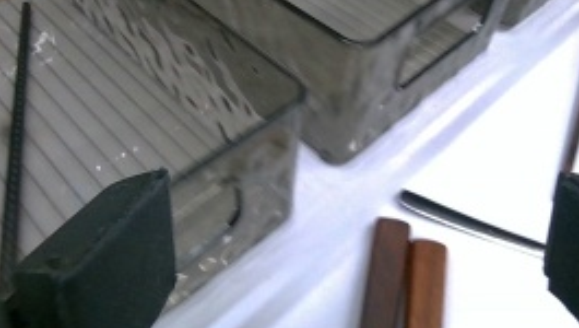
Let me know the depth of point (529, 195). Reply in plain English. Measured from the camera, point (529, 195) is 234 mm away.
What's nearer the camera in this picture, point (328, 36) or point (79, 298)? Reply in plain English. When point (328, 36) and point (79, 298) are compared by distance to the camera, the closer is point (79, 298).
Point (551, 311): more than 92 mm from the lens or not? Return a boolean. true
What depth does the camera see point (300, 195) at? Reply in plain English. Point (300, 195) is at a depth of 229 mm.
Point (123, 259) from point (529, 195), distance? Reply in plain English. From point (123, 259) to point (529, 195) it is 216 mm.
In terms of distance to the camera, which is greater: point (123, 259) or point (355, 300)? Reply in plain English. Of the pair point (123, 259) and point (355, 300), the one farther out is point (355, 300).
Between point (300, 195) and point (355, 300), what's the distance? Reply in plain English. The direct distance between point (300, 195) and point (355, 300) works out to 57 mm.
